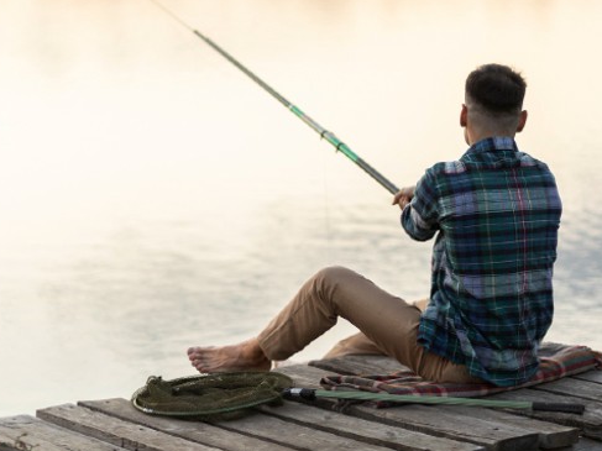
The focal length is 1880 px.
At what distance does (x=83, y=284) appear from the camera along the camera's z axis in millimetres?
8557

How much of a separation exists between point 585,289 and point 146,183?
3159 millimetres

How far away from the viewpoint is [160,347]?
7.62 meters

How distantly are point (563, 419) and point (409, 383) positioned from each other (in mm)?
446

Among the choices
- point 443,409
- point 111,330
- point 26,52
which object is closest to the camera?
point 443,409

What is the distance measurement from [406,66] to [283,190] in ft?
15.5

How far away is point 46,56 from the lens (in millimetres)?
15801

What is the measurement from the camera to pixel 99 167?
440 inches

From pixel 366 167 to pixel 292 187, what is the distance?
5238 mm

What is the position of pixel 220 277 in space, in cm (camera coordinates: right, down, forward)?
(-37, 24, 865)

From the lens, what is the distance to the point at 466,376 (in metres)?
4.98

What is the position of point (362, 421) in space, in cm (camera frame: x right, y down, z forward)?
(16, 50, 481)

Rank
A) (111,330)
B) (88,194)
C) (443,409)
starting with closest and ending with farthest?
(443,409), (111,330), (88,194)

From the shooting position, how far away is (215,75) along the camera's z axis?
14.7 metres

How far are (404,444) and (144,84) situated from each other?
973 cm

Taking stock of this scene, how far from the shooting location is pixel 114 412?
4967 millimetres

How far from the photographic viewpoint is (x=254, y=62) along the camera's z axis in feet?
48.1

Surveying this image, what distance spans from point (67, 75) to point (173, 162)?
3.62 meters

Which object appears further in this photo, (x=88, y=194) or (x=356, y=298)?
(x=88, y=194)

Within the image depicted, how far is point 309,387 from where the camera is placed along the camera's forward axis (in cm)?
518

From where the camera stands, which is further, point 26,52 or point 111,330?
point 26,52

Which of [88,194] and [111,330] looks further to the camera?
[88,194]

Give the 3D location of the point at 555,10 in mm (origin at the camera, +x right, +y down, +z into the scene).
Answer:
(2636, -2226, 19492)
